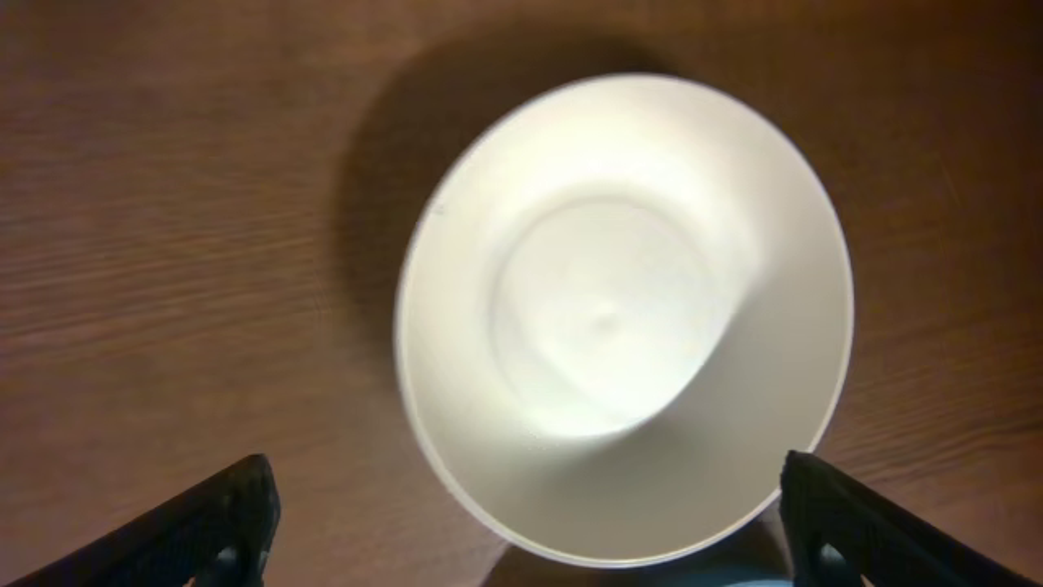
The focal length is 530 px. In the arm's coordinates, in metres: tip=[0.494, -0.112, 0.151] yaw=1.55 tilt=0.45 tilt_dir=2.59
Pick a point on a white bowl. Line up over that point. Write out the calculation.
White bowl: pixel (624, 315)
Going straight down, the gripper lands at: (444, 363)
Offset right in the picture ≈ 0.093 m
Offset up in the picture ≈ 0.016 m
Picture right, in the arm's axes = (cos(yaw), sin(yaw)) = (cos(1.55), sin(1.55)) = (0.021, 1.000)
Picture up, in the arm's axes = (-sin(yaw), cos(yaw)) = (-1.000, 0.021)
Move = offset right × picture right + offset up × picture up = 0.093 × (0.021, 1.000) + 0.016 × (-1.000, 0.021) = (-0.014, 0.093) m
Target = tip + move = (0.494, -0.112) + (-0.014, 0.093) = (0.480, -0.019) m
Distance to move = √((-0.014)² + 0.093²) = 0.094 m
Lined up before the move (within 0.02 m)? 0.094 ≥ 0.02, so no
